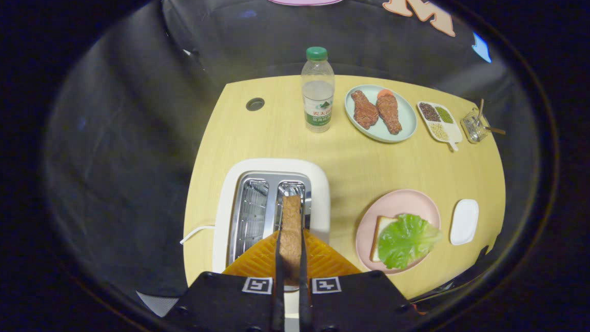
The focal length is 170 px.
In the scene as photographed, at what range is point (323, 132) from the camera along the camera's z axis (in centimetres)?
39.7

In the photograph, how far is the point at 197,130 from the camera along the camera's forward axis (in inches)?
22.97

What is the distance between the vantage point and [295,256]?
0.334 ft

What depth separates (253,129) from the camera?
1.394 feet

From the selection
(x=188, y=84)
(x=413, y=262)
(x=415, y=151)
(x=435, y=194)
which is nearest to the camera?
(x=413, y=262)

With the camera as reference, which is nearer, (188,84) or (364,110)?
(364,110)

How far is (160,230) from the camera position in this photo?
0.411 metres

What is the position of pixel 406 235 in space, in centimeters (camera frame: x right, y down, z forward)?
(22.0, 15.7, 25.0)

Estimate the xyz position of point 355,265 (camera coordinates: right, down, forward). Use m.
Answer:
(0.122, 0.228, 0.264)

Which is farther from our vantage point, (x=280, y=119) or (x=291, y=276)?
(x=280, y=119)

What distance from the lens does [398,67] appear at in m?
0.477

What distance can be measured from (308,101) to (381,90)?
29.2 cm

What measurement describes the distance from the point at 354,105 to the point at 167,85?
1.988ft

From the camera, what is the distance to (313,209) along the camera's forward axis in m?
0.162

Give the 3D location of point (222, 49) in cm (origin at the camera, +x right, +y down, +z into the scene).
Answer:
(-26.2, -49.0, 42.2)

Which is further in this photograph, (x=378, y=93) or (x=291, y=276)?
(x=378, y=93)

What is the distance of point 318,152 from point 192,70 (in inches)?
23.38

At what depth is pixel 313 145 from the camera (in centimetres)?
38.5

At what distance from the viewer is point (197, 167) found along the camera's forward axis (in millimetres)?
398

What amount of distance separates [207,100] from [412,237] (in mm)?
841

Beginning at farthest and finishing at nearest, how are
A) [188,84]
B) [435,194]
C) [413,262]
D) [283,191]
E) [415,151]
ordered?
[188,84] > [415,151] > [435,194] > [413,262] > [283,191]

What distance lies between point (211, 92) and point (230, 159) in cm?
44.1

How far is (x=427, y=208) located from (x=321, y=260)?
32.4 cm
